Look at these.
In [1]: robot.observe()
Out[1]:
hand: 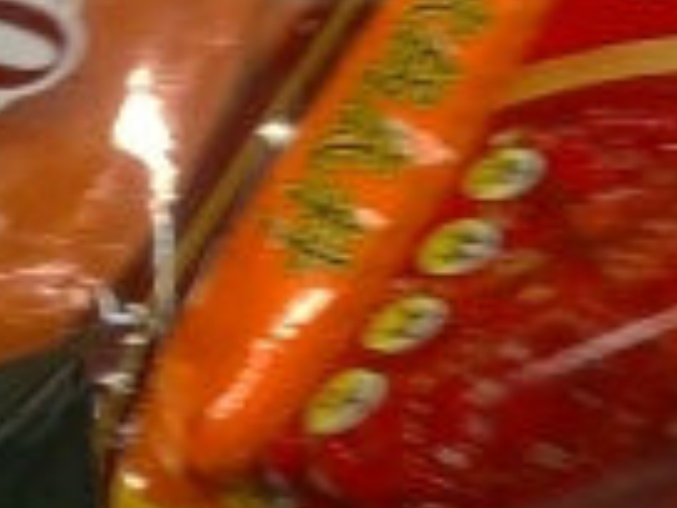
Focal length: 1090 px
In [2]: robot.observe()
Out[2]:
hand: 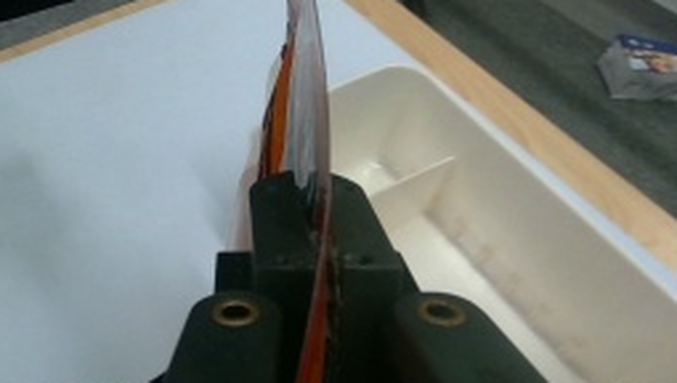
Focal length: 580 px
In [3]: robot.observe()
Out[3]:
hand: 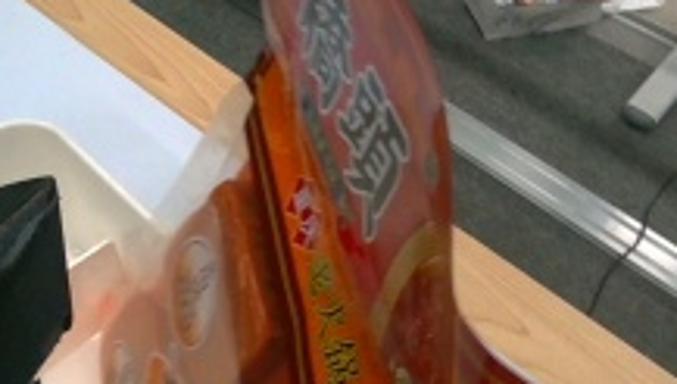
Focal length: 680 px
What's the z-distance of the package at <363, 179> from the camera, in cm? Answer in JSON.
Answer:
{"answer_cm": 15.4}
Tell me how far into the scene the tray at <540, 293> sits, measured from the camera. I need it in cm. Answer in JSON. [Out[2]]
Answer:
{"answer_cm": 37.5}
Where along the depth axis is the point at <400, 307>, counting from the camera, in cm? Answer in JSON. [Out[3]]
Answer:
{"answer_cm": 14.3}
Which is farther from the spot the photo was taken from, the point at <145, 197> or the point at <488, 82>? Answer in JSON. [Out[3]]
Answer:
{"answer": "point at <488, 82>"}
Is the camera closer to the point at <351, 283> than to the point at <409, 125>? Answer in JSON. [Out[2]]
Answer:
{"answer": true}
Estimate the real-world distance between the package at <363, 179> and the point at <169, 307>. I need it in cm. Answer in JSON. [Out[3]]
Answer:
{"answer_cm": 10.6}
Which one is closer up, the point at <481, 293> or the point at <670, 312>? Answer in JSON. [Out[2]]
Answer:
{"answer": "point at <670, 312>"}
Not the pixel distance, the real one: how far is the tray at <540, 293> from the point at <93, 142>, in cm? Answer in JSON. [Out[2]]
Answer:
{"answer_cm": 33.6}
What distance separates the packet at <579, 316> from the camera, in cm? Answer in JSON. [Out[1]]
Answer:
{"answer_cm": 9.5}
